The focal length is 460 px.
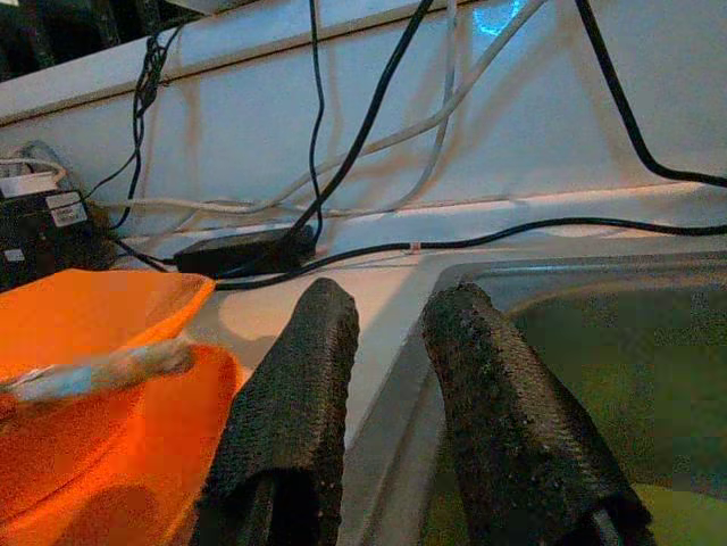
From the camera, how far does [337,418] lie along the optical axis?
0.218 ft

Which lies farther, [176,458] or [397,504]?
[176,458]

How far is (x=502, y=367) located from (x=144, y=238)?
525 mm

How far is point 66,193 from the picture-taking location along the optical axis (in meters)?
0.491

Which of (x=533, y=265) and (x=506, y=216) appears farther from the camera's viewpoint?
(x=506, y=216)

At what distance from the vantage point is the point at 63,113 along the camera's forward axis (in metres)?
0.519

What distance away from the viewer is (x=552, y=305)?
286mm

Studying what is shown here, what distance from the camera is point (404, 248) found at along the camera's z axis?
40.0 centimetres

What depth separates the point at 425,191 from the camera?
1.330ft

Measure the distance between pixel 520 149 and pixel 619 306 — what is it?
0.481ft

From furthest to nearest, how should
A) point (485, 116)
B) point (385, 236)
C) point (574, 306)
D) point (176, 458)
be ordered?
point (385, 236) > point (485, 116) > point (574, 306) > point (176, 458)

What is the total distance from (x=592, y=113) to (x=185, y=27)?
0.353 m

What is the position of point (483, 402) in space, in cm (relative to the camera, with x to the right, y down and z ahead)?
(1.8, 2.1, 7.1)

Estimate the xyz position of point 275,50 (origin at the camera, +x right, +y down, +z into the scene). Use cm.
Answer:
(-7.9, -18.9, 39.9)

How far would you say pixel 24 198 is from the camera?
0.458 m

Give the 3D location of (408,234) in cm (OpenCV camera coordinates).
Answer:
(3.8, -2.9, 41.4)

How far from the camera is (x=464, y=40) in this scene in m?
0.341

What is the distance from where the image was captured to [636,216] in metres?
0.347

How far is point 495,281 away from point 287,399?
27.3 cm

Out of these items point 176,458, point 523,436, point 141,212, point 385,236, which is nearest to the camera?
point 523,436

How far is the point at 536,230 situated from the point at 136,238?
42.7cm

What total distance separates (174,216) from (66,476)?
355 millimetres

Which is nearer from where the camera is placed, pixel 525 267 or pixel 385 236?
pixel 525 267
